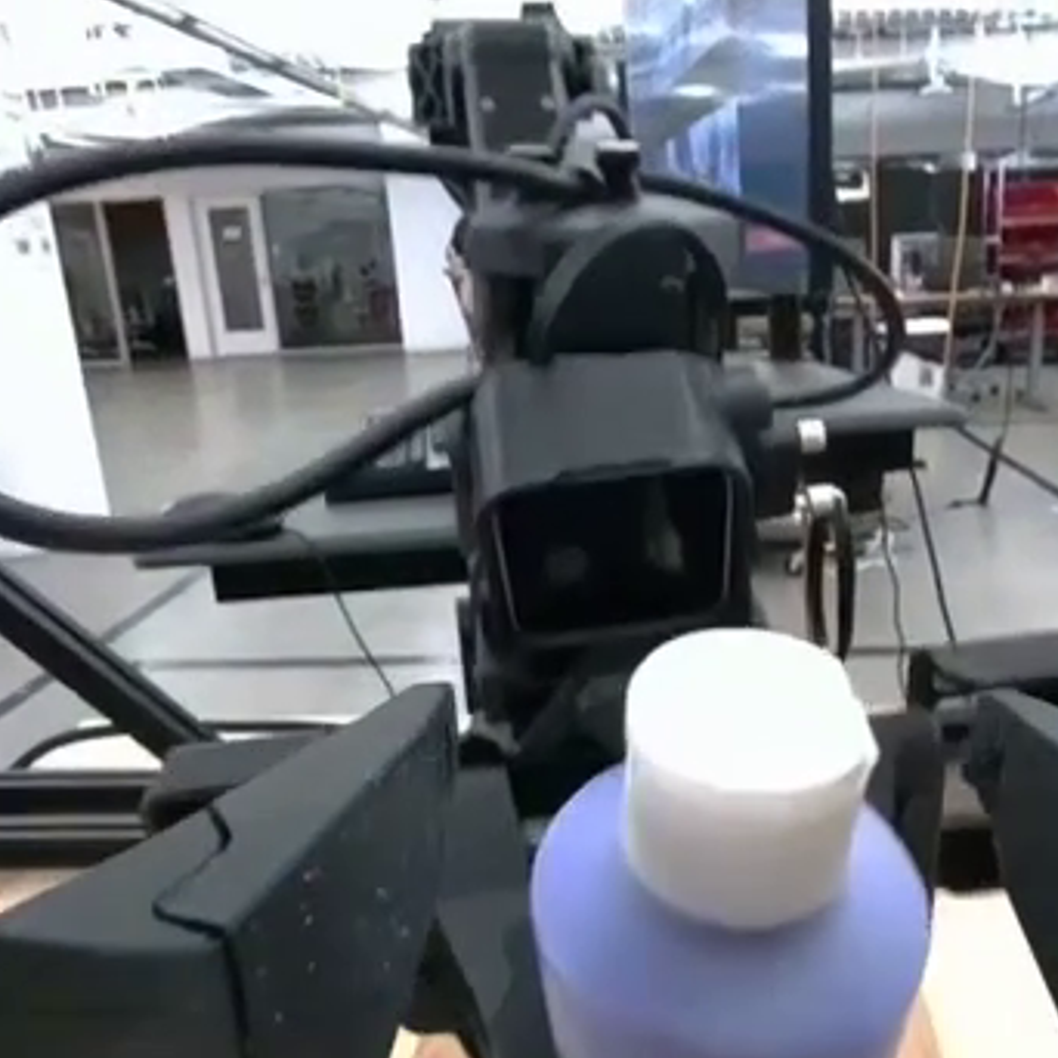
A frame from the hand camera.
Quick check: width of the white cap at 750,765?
2.5 centimetres.
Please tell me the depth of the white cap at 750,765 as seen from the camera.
10.2 centimetres.
